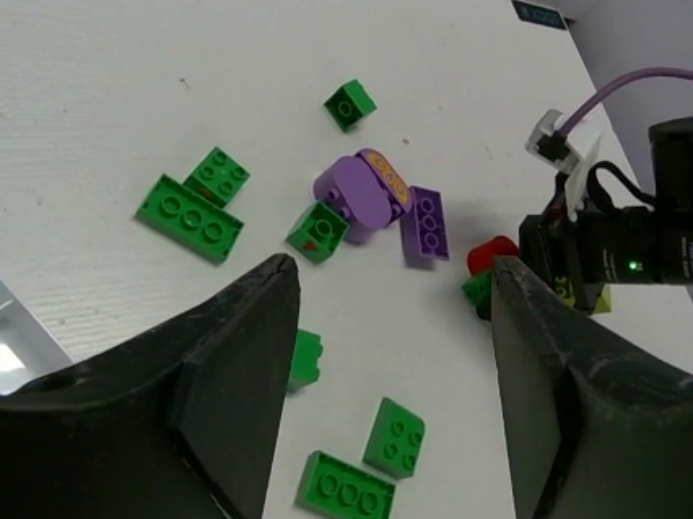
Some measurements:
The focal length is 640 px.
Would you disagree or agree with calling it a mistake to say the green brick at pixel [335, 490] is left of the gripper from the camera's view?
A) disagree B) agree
A
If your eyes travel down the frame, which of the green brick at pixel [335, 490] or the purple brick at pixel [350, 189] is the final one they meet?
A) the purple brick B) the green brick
B
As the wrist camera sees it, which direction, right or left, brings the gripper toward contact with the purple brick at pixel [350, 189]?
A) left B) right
A
